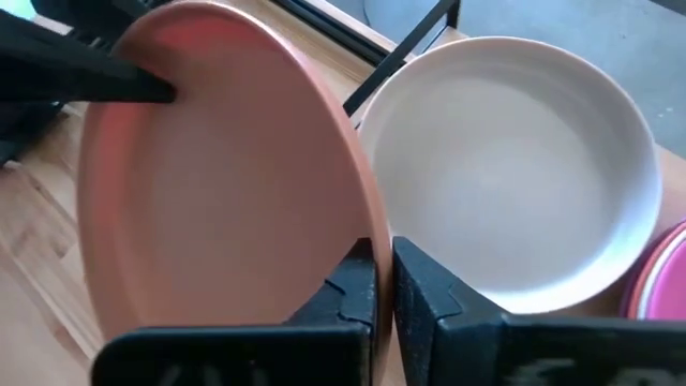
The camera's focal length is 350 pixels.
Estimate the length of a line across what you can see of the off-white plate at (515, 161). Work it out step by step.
Actual size ~ 18.2 cm
Edge pixels: (389, 78), (641, 250)
Apparent size = sqrt((641 - 389)**2 + (250 - 78)**2) = 305 px
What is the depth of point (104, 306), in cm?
17.8
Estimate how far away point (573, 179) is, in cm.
24.4
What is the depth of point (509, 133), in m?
0.26
